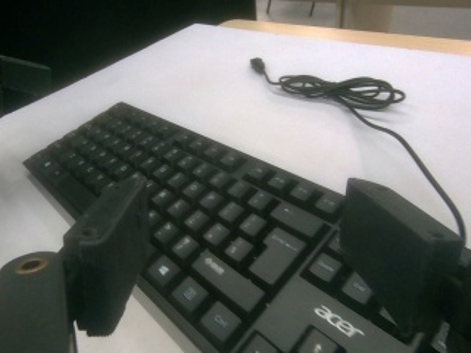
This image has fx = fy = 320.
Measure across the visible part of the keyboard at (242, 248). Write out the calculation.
Physical span: about 12.3 cm
Edges: (170, 317), (312, 183)
Span in pixels = sqrt((312 - 170)^2 + (317 - 183)^2) = 195 px
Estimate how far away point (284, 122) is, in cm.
31.6
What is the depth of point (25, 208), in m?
0.291
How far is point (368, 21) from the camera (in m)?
1.629
